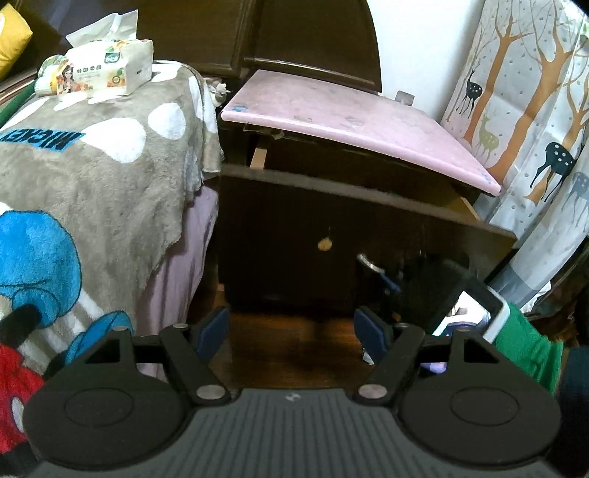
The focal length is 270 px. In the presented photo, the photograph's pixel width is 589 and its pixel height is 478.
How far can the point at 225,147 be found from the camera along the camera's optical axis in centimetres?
44.7

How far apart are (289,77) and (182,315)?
0.557 meters

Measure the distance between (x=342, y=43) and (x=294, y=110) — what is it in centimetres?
35.4

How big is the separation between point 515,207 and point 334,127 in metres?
0.381

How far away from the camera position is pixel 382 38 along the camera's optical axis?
0.531 meters

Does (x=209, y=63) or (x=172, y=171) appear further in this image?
(x=209, y=63)

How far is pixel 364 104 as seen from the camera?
1.640 ft

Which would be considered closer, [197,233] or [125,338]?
[125,338]

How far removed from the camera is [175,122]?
1.035 ft

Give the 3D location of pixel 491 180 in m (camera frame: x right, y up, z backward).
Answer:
(0.358, 0.116, -0.386)

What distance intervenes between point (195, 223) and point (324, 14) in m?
0.563

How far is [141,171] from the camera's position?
246mm

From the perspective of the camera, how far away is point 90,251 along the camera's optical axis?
17.4cm

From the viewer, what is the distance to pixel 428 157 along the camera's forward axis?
1.188ft

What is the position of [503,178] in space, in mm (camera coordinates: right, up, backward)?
(398, 126, -391)

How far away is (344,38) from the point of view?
1.699ft

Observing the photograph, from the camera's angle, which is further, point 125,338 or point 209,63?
point 209,63

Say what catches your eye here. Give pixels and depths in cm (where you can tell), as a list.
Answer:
- drawer (331, 227)
- dark nightstand (295, 264)
- blanket (110, 176): 20.3 cm
- tissue pack (110, 68): 23.7 cm
